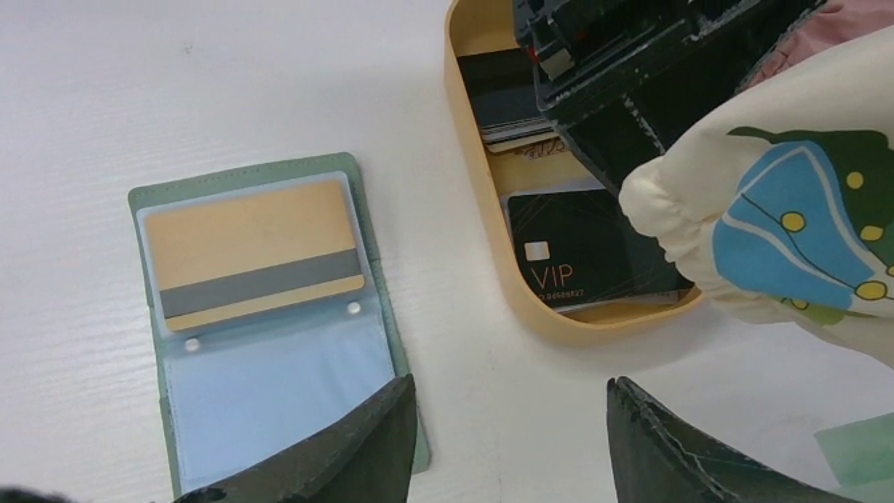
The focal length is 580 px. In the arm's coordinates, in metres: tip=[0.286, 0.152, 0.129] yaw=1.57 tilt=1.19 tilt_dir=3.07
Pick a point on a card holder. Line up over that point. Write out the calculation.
Card holder: at (276, 343)
Going straight down, the gripper lands at: (466, 436)
Offset right in the image ~ -0.086 m
Offset up in the image ~ 0.039 m
Image right, in the arm's axes = (cos(yaw), sin(yaw)) = (cos(1.57), sin(1.57)) = (0.001, 1.000)
Image up, in the arm's axes = (-sin(yaw), cos(yaw)) = (-1.000, 0.001)
Move = offset right * image right + offset up * image up = -0.086 * (0.001, 1.000) + 0.039 * (-1.000, 0.001) = (-0.039, -0.086) m
Target = tip + move = (0.286, 0.152) + (-0.039, -0.086) = (0.247, 0.066) m
Length of the move = sqrt((-0.039)**2 + (-0.086)**2) = 0.094 m
Lined up already (within 0.02 m)? 0.094 >= 0.02, so no
